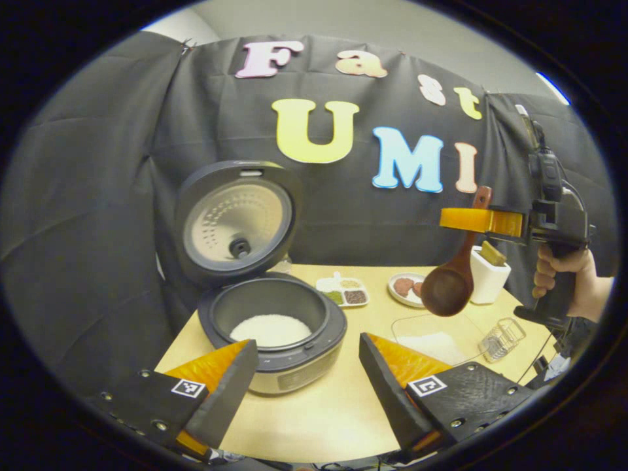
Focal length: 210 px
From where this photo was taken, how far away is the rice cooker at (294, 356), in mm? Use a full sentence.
From the viewpoint of this photo, the rice cooker at (294, 356) is 250 mm away.
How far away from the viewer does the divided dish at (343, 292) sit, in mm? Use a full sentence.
The distance from the camera to the divided dish at (343, 292) comes out to 667 mm.
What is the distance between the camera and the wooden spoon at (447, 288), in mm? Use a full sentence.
The camera sees the wooden spoon at (447, 288) at a depth of 259 mm.
